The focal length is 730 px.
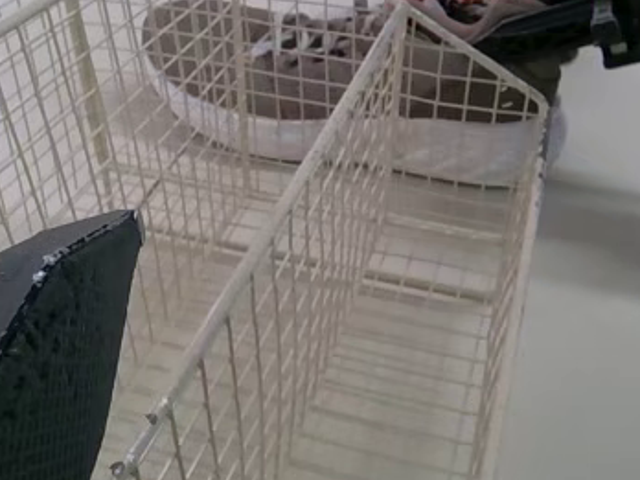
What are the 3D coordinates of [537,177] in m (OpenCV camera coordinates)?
(0.077, -0.022, 0.256)

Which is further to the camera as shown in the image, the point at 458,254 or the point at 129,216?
the point at 458,254

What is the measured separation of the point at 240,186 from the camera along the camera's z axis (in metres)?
0.415

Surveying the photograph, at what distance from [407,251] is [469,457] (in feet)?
0.401

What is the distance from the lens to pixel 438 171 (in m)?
0.423

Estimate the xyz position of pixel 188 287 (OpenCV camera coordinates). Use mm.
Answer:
(-65, 23, 362)

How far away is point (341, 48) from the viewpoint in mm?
419

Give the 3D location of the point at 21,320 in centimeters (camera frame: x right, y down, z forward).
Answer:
(-2.7, 0.7, 6.7)

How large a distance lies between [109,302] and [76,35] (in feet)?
0.914

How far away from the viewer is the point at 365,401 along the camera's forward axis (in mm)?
317

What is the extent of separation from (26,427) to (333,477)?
236 mm

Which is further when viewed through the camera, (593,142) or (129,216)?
(593,142)

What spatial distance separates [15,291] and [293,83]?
0.351m

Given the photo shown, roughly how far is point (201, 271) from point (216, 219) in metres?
0.038

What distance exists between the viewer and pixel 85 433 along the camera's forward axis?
0.081m

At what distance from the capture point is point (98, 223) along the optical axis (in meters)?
0.088

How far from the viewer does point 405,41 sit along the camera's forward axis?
1.045ft

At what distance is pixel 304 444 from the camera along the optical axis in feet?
0.986

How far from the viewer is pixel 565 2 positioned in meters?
0.381
